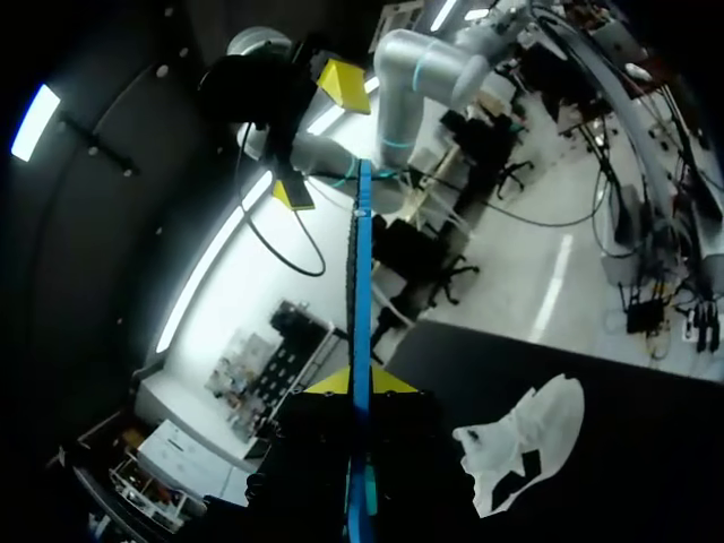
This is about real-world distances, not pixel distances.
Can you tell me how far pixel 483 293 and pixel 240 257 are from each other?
2.90 meters

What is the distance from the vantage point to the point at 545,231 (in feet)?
4.76

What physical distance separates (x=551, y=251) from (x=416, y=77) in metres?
1.62

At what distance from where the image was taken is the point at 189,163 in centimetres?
201.9

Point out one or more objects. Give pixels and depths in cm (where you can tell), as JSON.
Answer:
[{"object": "insole", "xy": [360, 294]}, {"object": "shoe", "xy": [523, 447], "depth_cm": 18.9}]

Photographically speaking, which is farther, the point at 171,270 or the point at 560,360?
the point at 171,270

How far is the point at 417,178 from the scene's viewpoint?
297.3 cm

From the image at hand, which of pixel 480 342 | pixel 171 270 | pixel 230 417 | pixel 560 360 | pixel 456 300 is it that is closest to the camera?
pixel 560 360

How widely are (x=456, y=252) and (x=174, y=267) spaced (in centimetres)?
369.0

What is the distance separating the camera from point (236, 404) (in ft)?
9.26

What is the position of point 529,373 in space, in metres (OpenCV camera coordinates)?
(0.300, 0.173, 0.332)

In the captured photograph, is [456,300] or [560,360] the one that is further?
[456,300]

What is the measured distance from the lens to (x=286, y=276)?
9.824 feet

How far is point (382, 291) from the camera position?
319.5 cm

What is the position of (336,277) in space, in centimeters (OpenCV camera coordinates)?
(-35.7, -1.0, 309.0)

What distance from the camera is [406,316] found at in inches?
112.79

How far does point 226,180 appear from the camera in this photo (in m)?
2.58

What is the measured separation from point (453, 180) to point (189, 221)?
396.1 cm
